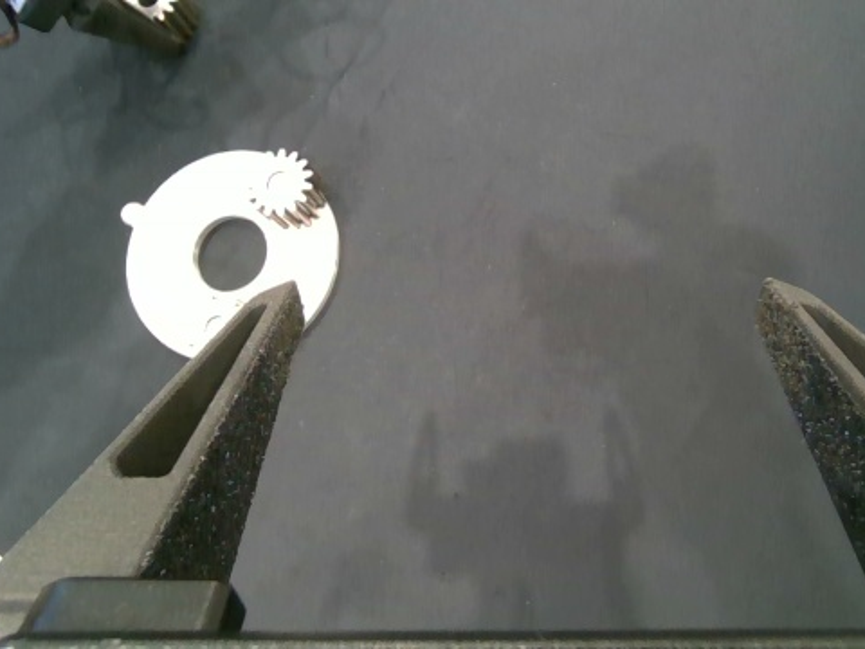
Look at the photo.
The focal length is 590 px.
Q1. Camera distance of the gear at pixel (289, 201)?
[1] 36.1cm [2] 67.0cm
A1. 1

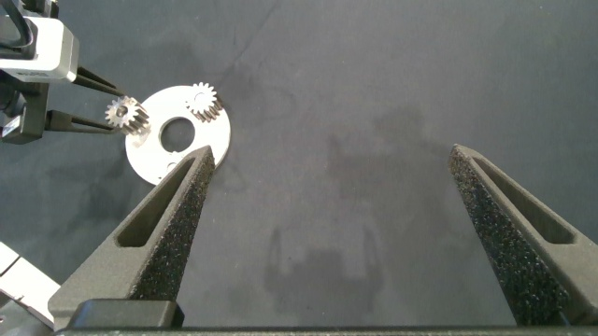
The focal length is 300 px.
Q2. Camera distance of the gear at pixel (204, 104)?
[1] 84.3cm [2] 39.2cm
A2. 2

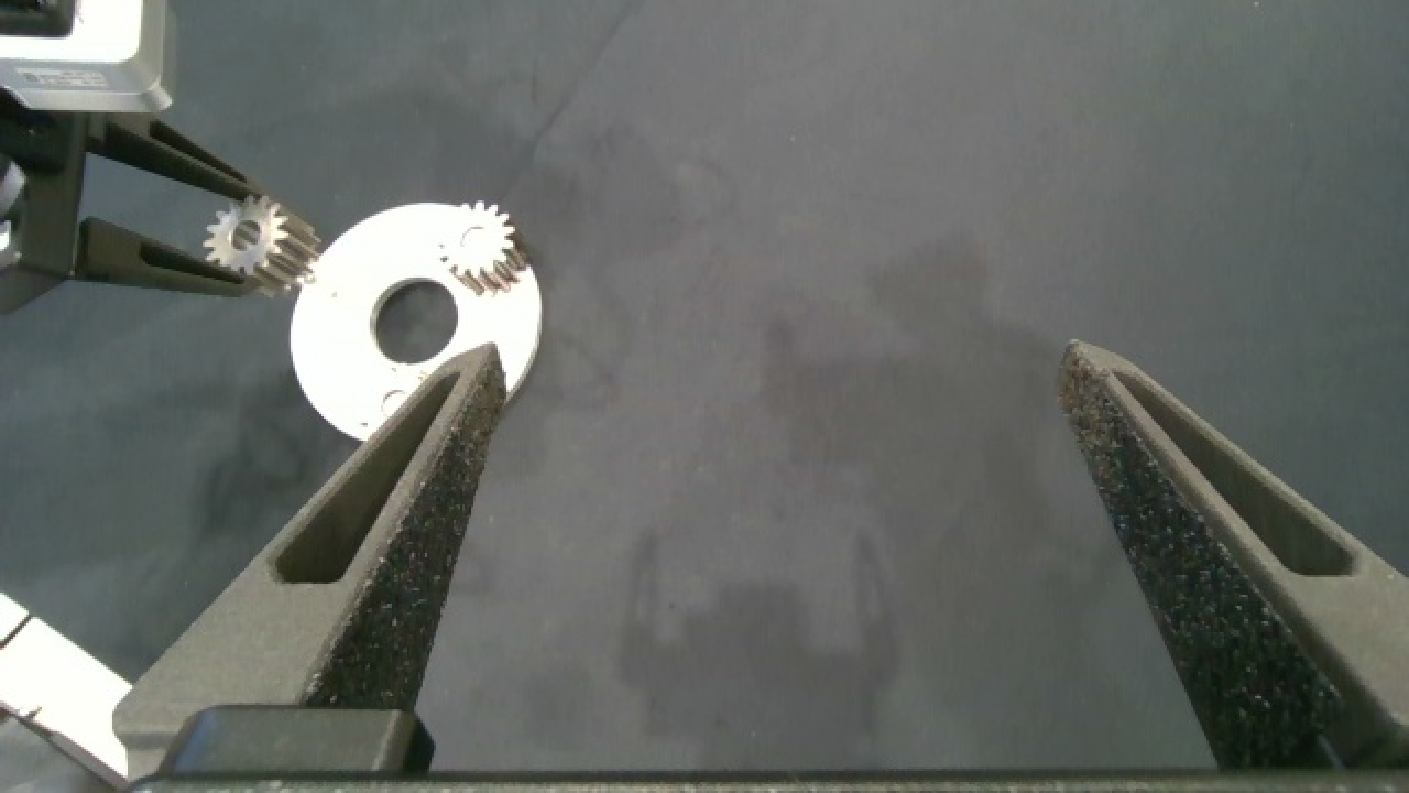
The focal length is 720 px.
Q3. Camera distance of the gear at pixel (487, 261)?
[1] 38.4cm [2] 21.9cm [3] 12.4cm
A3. 1

